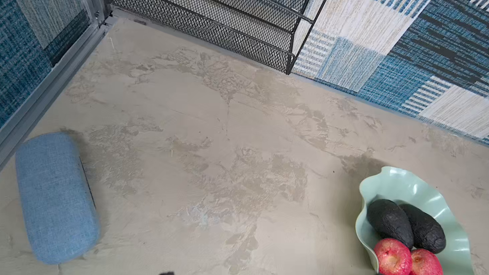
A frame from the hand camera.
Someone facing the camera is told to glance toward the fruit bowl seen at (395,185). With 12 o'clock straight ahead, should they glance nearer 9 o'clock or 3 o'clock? 9 o'clock
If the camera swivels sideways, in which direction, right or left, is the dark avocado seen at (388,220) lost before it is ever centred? left
